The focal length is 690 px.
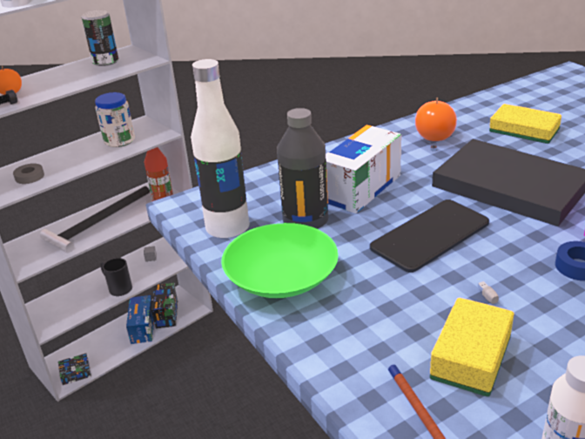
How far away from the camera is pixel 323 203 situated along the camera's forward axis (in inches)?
36.04

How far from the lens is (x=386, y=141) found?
0.976 m

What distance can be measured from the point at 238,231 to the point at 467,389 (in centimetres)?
38.4

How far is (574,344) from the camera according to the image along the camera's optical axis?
0.716m

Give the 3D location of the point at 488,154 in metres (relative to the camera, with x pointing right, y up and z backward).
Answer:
(0.294, 0.097, -1.018)

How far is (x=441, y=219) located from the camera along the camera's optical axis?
91.4 cm

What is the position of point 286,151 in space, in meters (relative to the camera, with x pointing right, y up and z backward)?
(-0.007, 0.086, -0.870)

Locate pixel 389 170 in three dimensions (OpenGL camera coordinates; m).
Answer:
(0.141, 0.072, -0.996)

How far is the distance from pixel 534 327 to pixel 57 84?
4.259 ft

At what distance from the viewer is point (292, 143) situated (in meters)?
0.866

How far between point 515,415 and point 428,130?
552mm

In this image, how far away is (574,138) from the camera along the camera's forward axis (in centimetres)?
110.0

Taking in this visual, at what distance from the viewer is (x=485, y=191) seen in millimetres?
943

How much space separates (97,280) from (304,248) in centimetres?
129.8

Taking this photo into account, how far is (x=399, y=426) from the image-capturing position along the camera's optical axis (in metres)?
0.644

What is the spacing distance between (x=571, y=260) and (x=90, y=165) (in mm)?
1262

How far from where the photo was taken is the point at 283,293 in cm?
76.9
